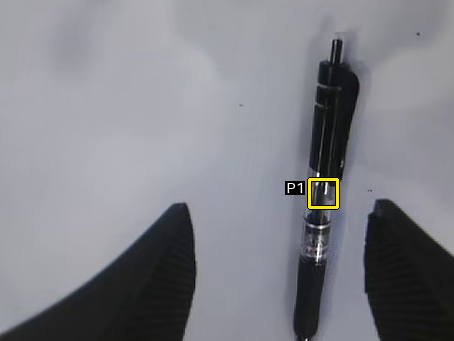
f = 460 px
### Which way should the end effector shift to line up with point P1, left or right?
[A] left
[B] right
[B]

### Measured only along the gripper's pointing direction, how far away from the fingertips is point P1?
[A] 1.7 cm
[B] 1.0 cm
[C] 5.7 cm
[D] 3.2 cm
[C]

